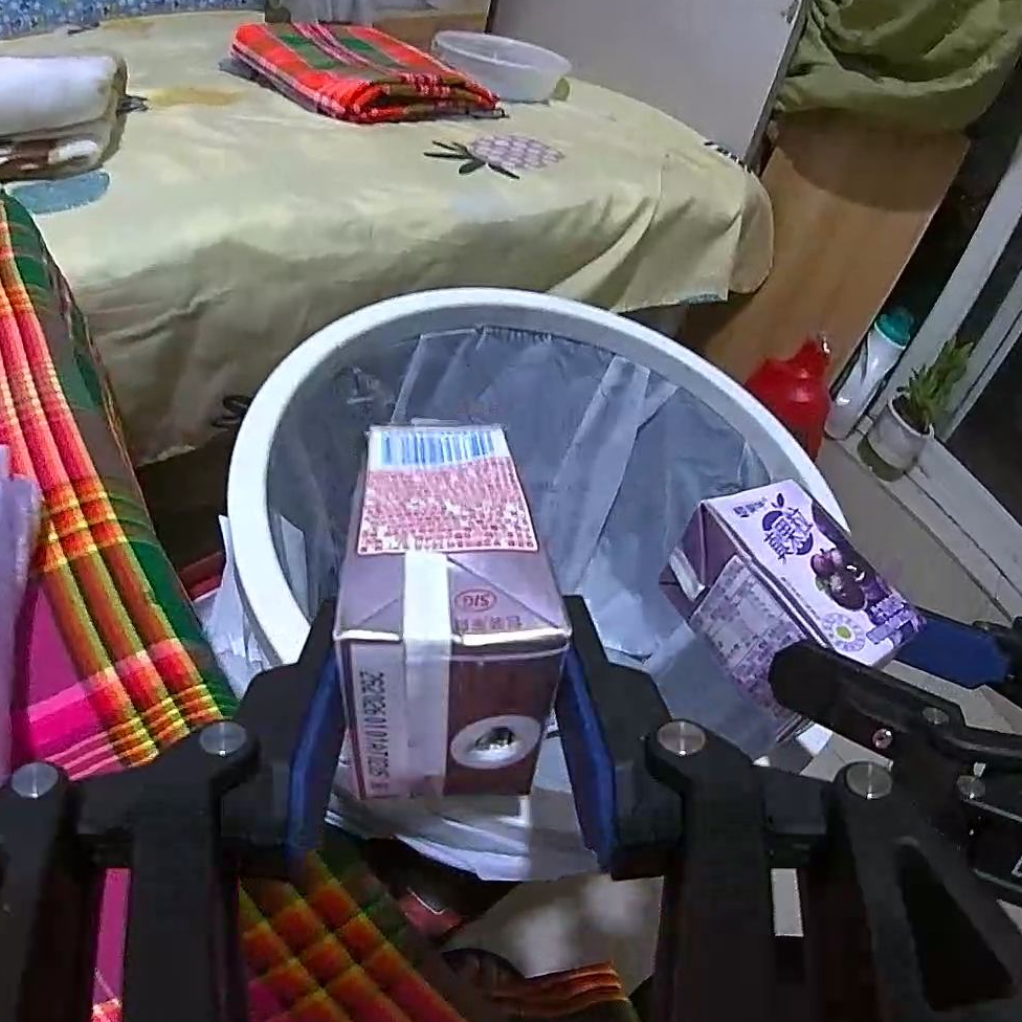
Should the camera swing right or left to bring the white bin at column 290, row 441 toward the centre of the view?
A) right
B) left
=> B
Say the white bin at column 290, row 441 is blown rightward. Does it drift toward the middle or the edge of the image?
A) the edge
B) the middle
=> B
